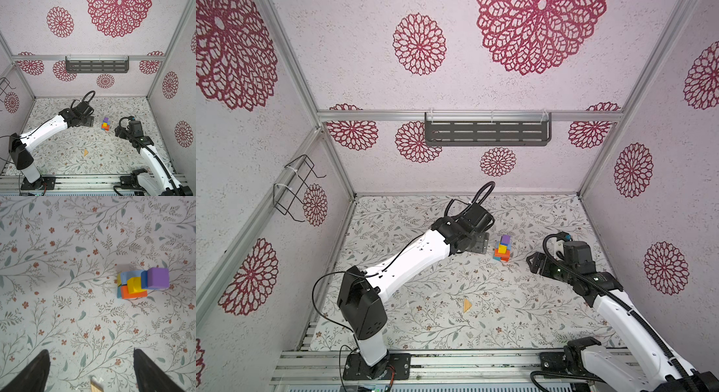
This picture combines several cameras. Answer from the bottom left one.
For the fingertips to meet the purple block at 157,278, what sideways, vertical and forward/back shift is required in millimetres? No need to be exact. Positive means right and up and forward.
[108, 28, 107]
